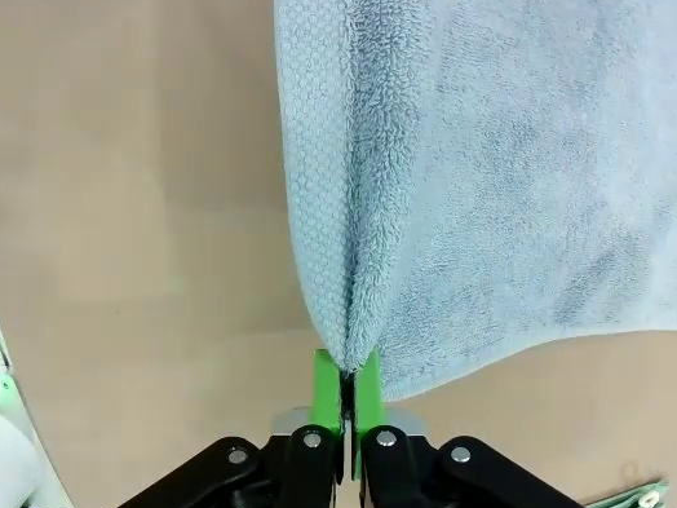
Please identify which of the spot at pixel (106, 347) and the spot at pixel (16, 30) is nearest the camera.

the spot at pixel (16, 30)

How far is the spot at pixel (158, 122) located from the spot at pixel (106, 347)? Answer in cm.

12.5 cm

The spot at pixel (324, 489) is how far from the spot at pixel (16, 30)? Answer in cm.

22.4 cm

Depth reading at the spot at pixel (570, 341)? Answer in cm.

24.8 cm

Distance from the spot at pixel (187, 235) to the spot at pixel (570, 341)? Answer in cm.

21.8 cm

